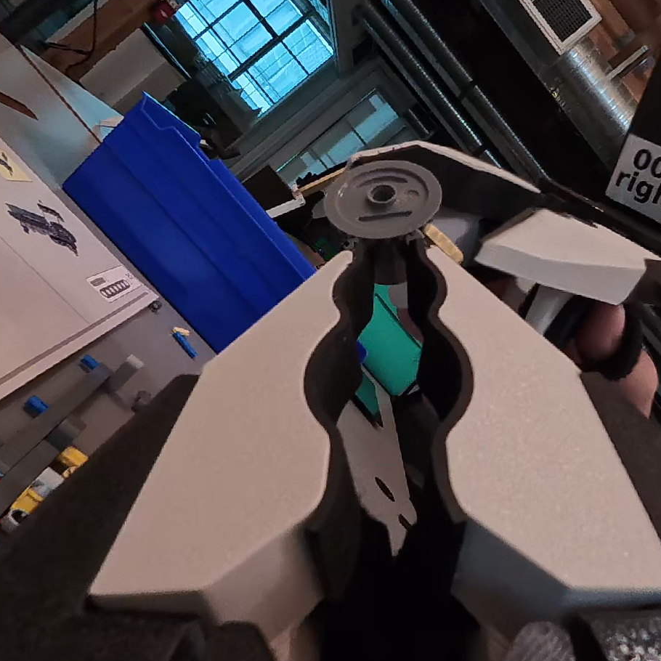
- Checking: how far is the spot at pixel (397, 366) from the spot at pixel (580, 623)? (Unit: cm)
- The direct distance between the spot at pixel (397, 366) and the spot at pixel (580, 623) works out to 131 cm.
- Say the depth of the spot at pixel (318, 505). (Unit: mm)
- Measured from the camera, the spot at pixel (318, 505) is 74 mm away.
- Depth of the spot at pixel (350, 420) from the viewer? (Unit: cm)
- Seen from the camera, the spot at pixel (350, 420) lies at a depth of 81 cm.
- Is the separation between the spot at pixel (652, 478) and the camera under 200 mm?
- yes
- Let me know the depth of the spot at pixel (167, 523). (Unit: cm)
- From the viewpoint of this photo, the spot at pixel (167, 523) is 7 cm away.
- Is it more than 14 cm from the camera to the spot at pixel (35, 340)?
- yes
